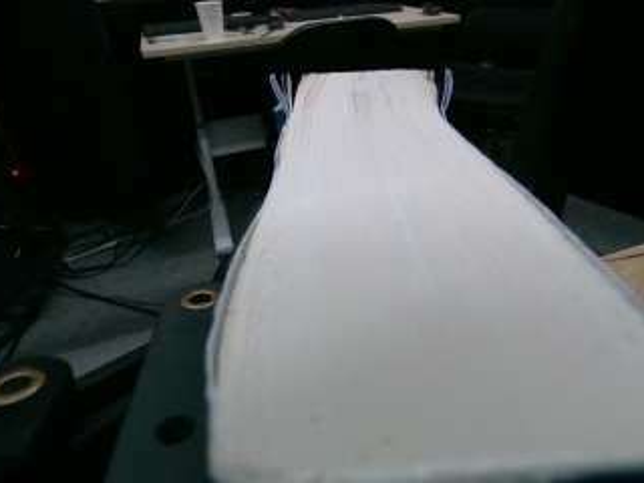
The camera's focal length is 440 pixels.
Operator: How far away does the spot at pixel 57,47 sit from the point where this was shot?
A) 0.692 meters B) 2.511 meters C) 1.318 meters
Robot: C) 1.318 meters
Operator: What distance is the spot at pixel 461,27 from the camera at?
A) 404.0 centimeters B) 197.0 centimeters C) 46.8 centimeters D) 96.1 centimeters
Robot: B) 197.0 centimeters
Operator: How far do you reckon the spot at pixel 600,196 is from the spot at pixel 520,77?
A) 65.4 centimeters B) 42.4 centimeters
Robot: A) 65.4 centimeters
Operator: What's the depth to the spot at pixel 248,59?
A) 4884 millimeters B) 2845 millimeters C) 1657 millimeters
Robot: C) 1657 millimeters
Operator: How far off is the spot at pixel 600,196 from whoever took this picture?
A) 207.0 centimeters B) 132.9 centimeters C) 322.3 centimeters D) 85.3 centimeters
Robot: B) 132.9 centimeters
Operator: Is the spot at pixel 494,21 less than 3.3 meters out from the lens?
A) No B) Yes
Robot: B) Yes
